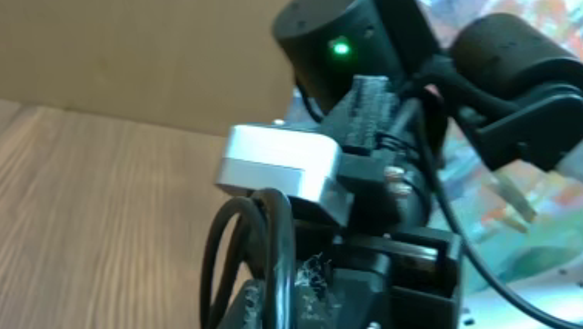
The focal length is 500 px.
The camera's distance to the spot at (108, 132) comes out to 816 mm.
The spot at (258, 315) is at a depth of 79 mm.
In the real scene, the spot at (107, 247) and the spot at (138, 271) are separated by 51 mm, point to point.
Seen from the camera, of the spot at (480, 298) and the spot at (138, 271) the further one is the spot at (138, 271).
